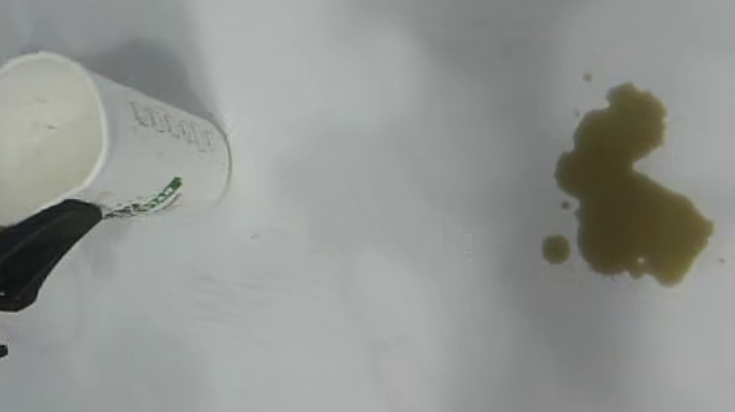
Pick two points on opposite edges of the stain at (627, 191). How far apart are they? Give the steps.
True span ≈ 7.1 cm
Endpoints: (594, 110), (666, 284)
Apparent span = √((666 - 594)² + (284 - 110)²) = 188 px
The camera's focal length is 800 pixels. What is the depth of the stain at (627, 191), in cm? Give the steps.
Depth = focal length · true span / apparent span = 800 · 7.1 / 188 = 30.2 cm
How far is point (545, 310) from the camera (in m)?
0.328
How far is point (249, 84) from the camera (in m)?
0.405
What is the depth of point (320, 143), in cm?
38.6
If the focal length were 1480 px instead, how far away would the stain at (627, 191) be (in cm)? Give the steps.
Depth = focal length · true span / apparent span = 1480 · 7.1 / 188 = 55.9 cm
